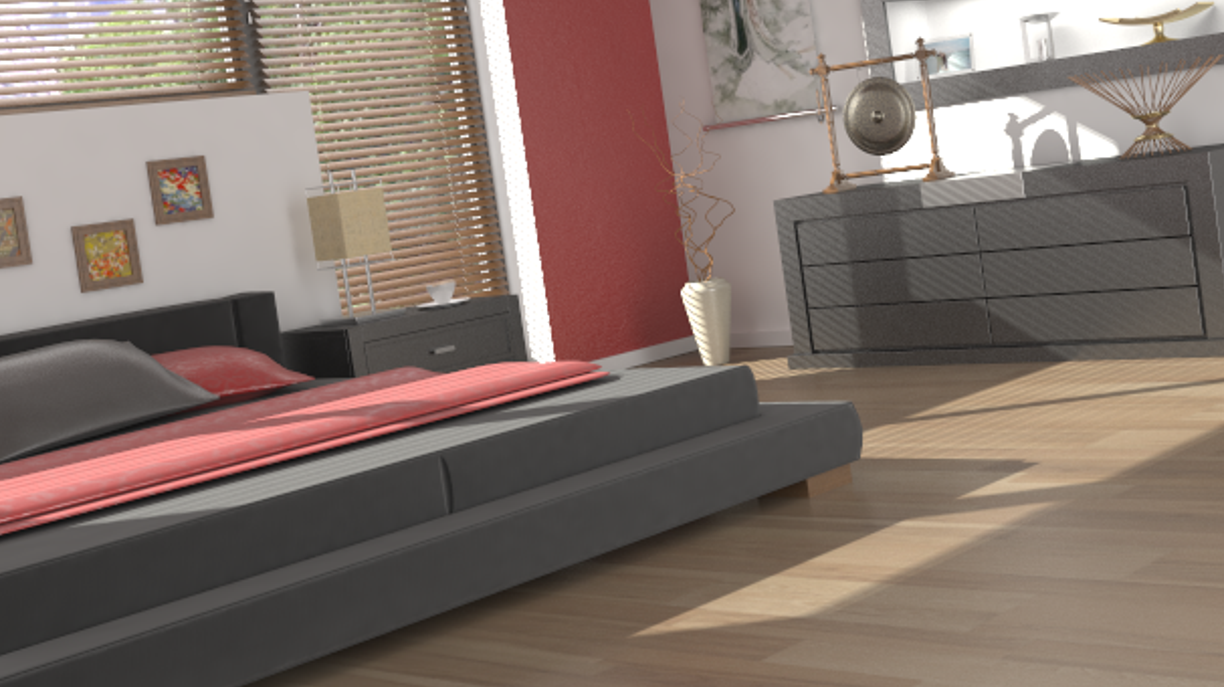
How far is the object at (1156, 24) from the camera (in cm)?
606.9
